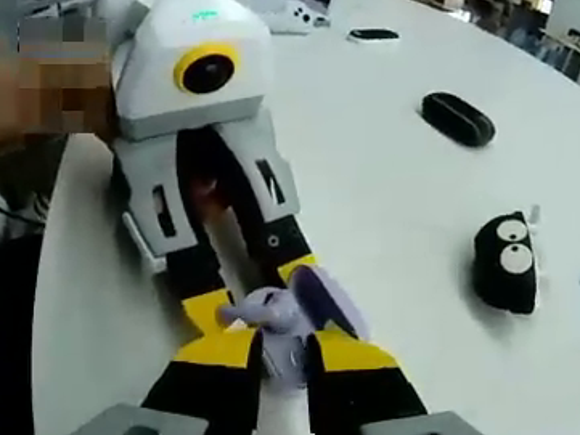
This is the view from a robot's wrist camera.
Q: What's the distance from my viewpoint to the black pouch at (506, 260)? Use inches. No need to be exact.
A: 7
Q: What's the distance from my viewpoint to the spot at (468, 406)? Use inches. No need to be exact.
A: 5
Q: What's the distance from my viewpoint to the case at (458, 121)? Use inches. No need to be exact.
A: 12
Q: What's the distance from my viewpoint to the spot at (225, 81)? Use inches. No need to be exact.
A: 5
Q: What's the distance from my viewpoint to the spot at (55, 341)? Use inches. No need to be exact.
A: 6
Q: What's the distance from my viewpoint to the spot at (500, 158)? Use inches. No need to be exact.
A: 12
